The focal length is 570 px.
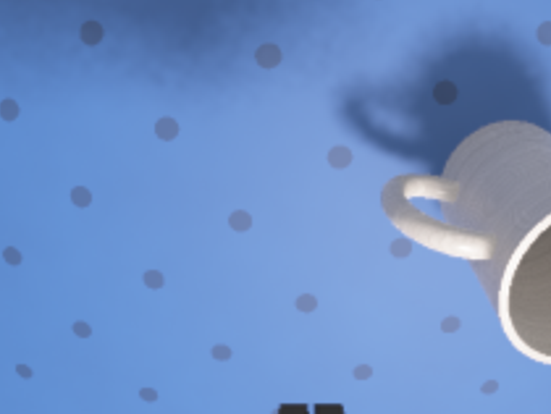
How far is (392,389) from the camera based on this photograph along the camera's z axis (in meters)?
0.308

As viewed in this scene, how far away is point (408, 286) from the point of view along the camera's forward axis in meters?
0.282

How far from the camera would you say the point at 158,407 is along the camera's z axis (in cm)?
31.9

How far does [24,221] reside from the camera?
0.898ft

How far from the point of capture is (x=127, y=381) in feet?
1.022

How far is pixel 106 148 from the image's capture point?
0.848 feet
